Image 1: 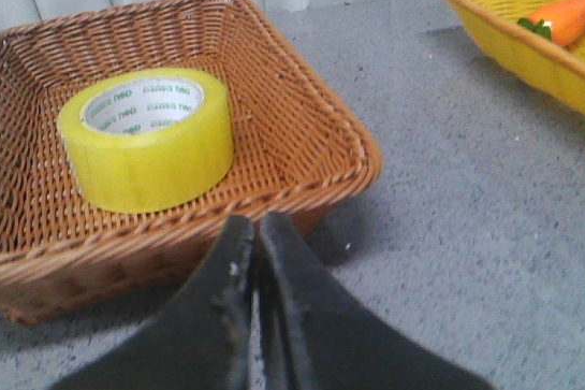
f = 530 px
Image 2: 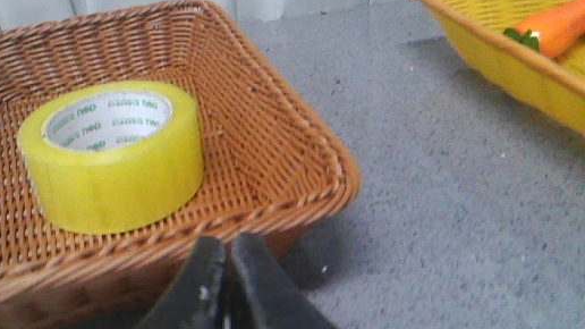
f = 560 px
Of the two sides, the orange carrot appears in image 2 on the right.
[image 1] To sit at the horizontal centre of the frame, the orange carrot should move left.
